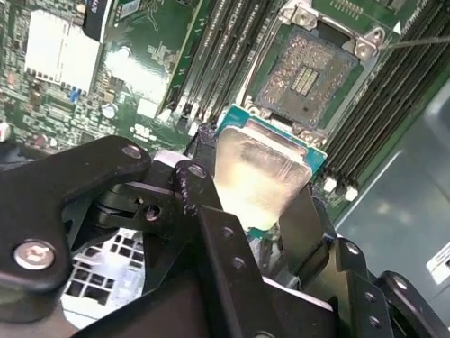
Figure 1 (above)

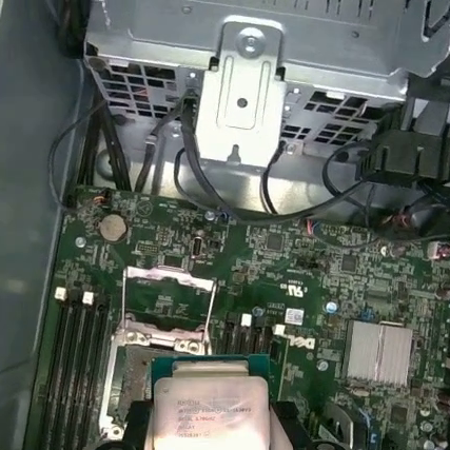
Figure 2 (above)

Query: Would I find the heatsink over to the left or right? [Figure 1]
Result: left
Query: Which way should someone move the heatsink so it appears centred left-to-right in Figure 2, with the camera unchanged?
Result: left
